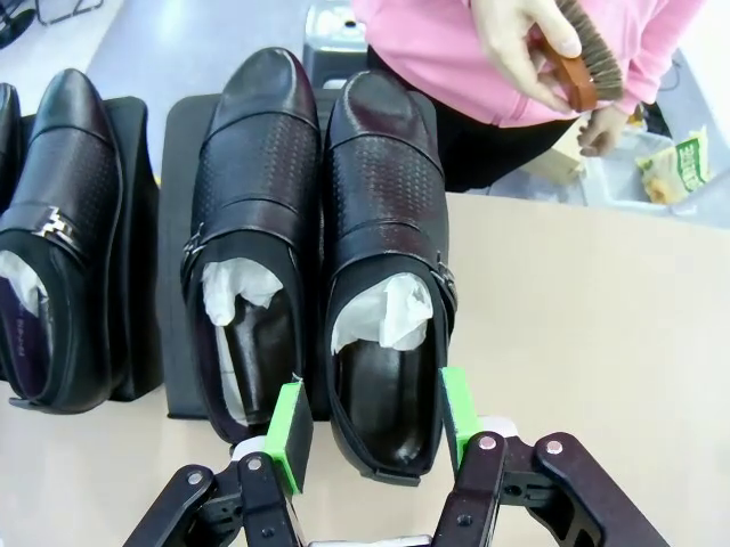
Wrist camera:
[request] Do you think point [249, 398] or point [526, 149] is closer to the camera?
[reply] point [249, 398]
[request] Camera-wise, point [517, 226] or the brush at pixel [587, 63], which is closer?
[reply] brush at pixel [587, 63]
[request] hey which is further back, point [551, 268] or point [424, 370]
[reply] point [551, 268]
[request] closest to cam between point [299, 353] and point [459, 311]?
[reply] point [299, 353]
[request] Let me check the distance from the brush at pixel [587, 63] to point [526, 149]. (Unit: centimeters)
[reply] 36.7
